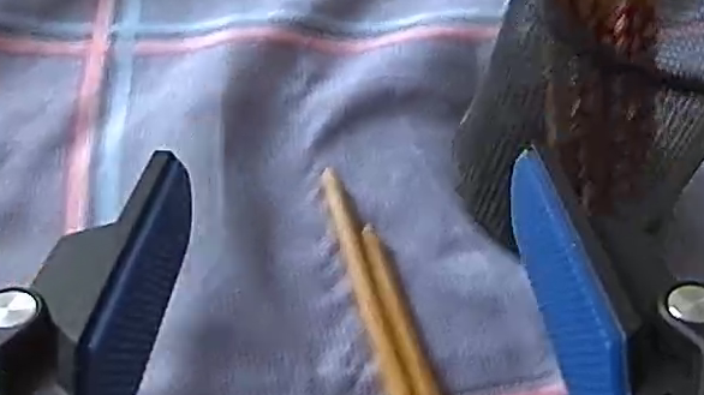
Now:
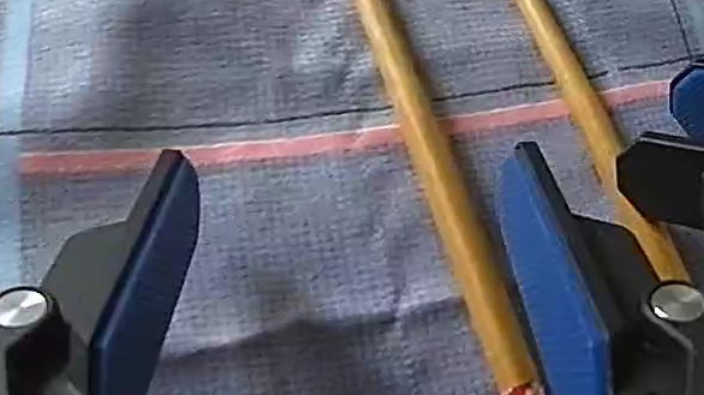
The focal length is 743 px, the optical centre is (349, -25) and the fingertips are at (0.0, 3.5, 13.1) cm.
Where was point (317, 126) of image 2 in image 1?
out of view
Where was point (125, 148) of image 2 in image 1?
out of view
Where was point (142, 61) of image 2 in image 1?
[206, 367]
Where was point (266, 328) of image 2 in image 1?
out of view
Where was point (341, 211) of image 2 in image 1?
out of view
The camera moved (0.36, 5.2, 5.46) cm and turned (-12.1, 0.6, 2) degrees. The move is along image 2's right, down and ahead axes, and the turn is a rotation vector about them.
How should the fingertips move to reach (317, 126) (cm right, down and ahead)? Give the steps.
Match in image 1: out of view, so can't triangulate
Depth by eye ≈ 14.5 cm
Right of the camera = (x - centre x) * depth / focal length = (317 - 349) * 14.5 / 743 = -0.6 cm
Down from the camera = (y - centre y) * depth / focal length = (126 - (-25)) * 14.5 / 743 = 2.9 cm
Offset = (right, down, depth) - fingertips = (-0.6, 2.9, 14.5) - (0.0, 3.5, 13.1) = (-0.6, -0.6, 1.4) cm
Is that point where the fingertips would close? no
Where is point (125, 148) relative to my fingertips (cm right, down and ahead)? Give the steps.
Match in image 1: out of view, so can't triangulate
Depth by eye ≈ 13.6 cm
Right of the camera ≈ -4.3 cm
Down from the camera ≈ 3.3 cm
Offset = (right, down, depth) - fingertips = (-4.3, 3.3, 13.6) - (0.0, 3.5, 13.1) = (-4.3, -0.2, 0.5) cm
Is that point where the fingertips would close? maybe
